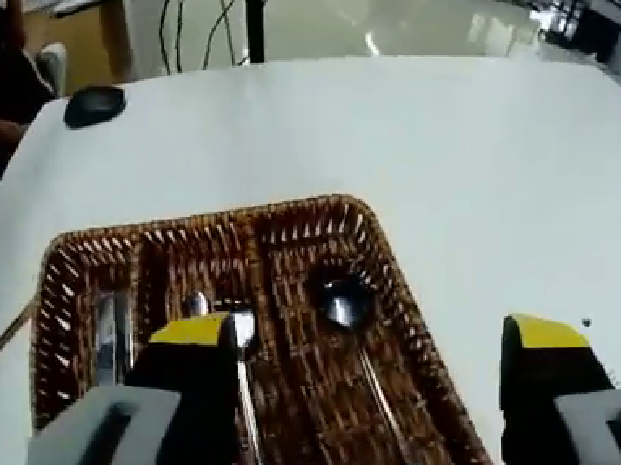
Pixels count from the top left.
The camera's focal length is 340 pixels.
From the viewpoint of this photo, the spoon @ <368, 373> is 8.2 inches away.
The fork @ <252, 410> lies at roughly 7.7 inches from the camera.
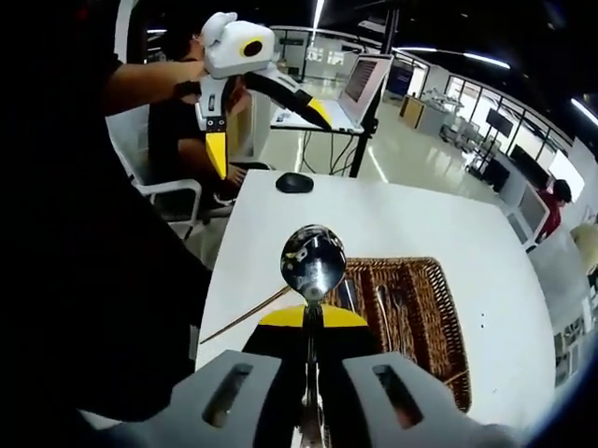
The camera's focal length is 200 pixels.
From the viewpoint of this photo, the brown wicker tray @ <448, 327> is 10.4 inches away.
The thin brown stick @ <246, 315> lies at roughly 11.1 inches from the camera.
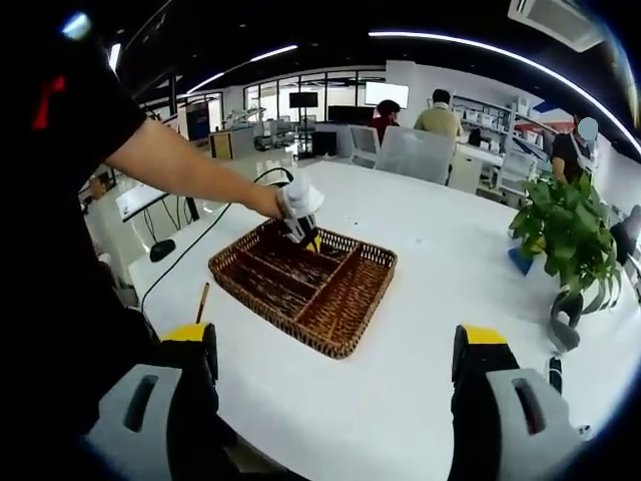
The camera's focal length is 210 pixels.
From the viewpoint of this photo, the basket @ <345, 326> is 13.8 inches away.
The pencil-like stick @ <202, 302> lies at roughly 14.9 inches from the camera.
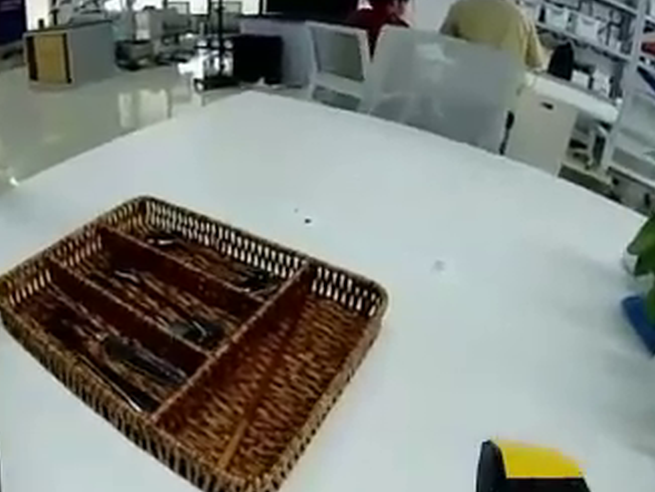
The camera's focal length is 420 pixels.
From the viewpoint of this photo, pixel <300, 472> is 12.1 inches away.
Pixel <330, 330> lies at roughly 17.4 inches from the camera.
